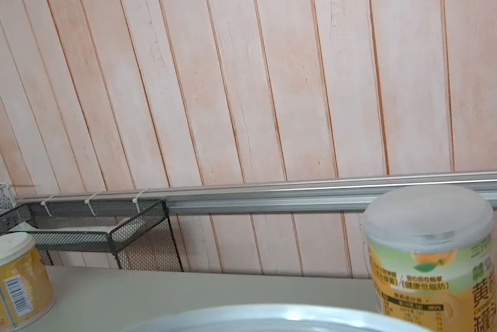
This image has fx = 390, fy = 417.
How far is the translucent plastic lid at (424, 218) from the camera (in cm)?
21.8
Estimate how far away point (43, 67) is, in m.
0.663
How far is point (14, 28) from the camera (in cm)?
65.7
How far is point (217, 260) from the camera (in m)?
0.652
